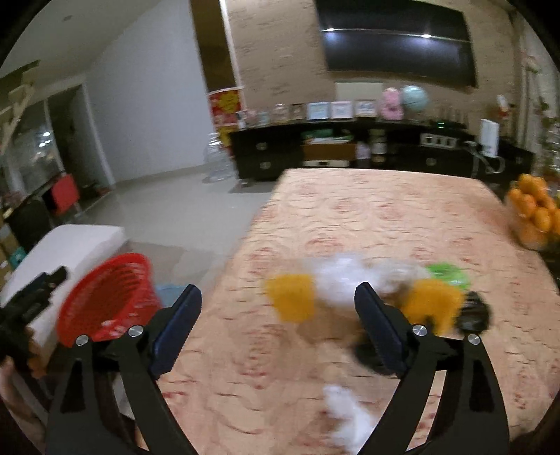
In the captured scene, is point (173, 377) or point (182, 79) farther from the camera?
point (182, 79)

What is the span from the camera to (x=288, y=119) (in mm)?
1308

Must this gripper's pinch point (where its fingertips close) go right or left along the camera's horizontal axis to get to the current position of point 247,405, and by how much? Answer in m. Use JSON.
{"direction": "left", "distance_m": 0.032}

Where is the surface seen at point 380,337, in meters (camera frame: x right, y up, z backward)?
(0.043, -0.045, -0.076)

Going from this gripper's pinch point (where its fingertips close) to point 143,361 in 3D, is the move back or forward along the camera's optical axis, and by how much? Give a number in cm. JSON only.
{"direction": "back", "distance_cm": 7.7}

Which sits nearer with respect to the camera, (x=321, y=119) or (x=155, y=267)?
(x=155, y=267)

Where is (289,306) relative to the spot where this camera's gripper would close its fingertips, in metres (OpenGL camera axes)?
(0.011, -0.042, -0.087)

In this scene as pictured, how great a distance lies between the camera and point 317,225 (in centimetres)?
39.4

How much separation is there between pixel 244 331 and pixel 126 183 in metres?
3.491

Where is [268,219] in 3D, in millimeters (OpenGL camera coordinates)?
(-19, 23, -438)

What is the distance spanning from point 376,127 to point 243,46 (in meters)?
1.284

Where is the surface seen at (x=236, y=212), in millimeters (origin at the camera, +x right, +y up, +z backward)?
(-262, 112, -1331)

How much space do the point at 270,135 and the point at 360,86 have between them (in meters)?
0.811

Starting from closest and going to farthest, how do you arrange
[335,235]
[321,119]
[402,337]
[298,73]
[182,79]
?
[402,337] → [335,235] → [321,119] → [298,73] → [182,79]

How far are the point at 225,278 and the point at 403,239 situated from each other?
29.7 cm

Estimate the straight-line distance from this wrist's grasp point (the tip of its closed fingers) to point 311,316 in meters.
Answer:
0.131

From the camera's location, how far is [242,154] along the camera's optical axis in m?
1.448

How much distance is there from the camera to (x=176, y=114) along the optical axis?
1.846 meters

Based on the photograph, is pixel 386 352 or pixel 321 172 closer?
pixel 386 352

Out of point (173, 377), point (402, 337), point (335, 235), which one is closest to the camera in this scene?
point (402, 337)

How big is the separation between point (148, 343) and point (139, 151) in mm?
3040

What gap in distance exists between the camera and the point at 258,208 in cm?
132.9

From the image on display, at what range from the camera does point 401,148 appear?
106.4 cm

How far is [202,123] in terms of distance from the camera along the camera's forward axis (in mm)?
1840

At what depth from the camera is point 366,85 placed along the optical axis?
1.247m

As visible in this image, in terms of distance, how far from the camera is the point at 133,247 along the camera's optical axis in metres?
1.231

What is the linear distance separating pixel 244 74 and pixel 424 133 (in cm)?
145.9
